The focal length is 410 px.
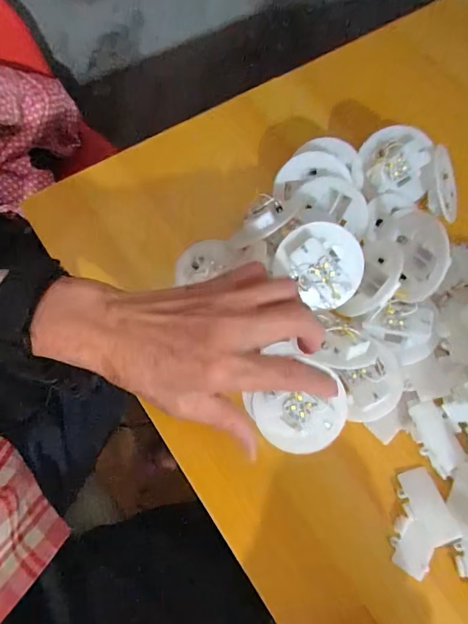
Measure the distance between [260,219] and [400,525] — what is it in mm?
241

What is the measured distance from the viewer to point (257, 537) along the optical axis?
0.926ft

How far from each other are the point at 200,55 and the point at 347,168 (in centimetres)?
61.5

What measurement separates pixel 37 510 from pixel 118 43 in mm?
773

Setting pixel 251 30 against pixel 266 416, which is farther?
pixel 251 30

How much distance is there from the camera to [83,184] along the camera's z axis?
1.298 ft

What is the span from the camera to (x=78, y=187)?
397 mm

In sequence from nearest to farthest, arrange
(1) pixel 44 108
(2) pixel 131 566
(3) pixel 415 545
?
(3) pixel 415 545 < (2) pixel 131 566 < (1) pixel 44 108

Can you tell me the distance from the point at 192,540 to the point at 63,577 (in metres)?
0.099

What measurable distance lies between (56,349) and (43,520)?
0.165m

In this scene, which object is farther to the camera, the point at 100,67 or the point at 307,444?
the point at 100,67

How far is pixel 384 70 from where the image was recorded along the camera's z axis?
1.709 feet

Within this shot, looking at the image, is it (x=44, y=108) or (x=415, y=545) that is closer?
(x=415, y=545)

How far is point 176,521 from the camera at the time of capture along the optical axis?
354 mm

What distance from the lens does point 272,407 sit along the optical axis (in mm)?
298

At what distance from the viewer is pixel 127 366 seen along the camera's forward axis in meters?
0.229

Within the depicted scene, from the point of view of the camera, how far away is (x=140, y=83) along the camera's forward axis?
0.819 m

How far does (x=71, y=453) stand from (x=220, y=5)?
816 millimetres

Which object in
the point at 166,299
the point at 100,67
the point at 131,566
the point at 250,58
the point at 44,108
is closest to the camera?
the point at 166,299

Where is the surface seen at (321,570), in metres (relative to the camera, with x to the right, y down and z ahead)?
(0.059, 0.175, 0.277)

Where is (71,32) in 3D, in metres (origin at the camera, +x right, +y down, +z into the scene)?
(-0.278, -0.478, 0.700)

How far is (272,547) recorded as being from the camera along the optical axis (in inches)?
11.06

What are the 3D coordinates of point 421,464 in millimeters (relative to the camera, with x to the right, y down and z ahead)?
(138, 112, 300)
